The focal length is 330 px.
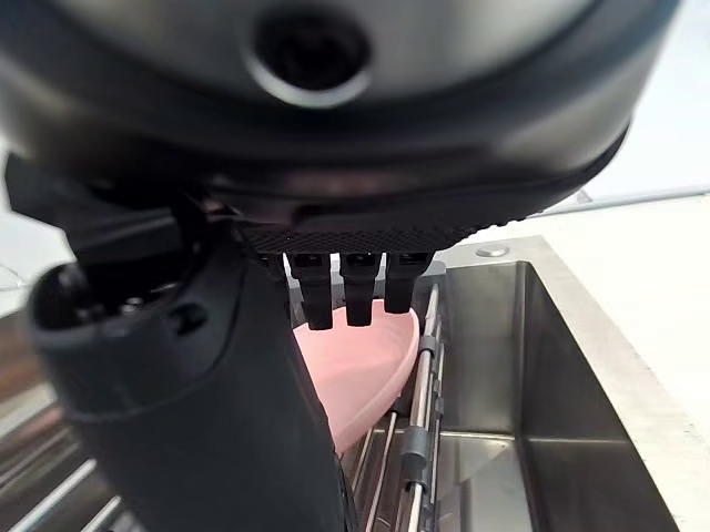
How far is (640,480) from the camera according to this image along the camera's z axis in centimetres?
10.6

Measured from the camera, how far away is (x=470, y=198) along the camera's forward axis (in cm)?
6.5

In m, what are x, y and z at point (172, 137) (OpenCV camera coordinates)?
(-0.025, -0.020, 0.047)

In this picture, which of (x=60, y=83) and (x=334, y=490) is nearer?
(x=60, y=83)

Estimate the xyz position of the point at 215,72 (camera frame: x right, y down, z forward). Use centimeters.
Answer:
(-1.8, -2.6, 4.3)

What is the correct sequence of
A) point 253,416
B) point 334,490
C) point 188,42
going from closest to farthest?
point 188,42 < point 253,416 < point 334,490

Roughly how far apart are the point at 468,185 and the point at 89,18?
58 mm

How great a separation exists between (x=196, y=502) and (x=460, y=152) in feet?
0.251

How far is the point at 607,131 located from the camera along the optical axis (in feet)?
0.189

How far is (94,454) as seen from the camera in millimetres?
55

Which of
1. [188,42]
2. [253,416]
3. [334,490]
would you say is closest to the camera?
[188,42]

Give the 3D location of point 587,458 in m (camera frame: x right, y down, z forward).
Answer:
(0.100, 0.077, 0.144)

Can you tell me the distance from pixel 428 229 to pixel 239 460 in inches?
2.42

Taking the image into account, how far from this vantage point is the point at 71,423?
5.2 cm

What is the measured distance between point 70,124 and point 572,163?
7.9cm

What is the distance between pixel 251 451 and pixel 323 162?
0.053 metres

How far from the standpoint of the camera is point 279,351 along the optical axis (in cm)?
6.8

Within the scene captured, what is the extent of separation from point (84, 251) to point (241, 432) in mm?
39

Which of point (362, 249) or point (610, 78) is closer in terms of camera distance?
point (610, 78)

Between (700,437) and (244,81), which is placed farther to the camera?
(700,437)

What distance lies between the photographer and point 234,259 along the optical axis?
6.0cm

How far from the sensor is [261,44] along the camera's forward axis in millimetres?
41

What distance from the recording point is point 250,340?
6.0 centimetres
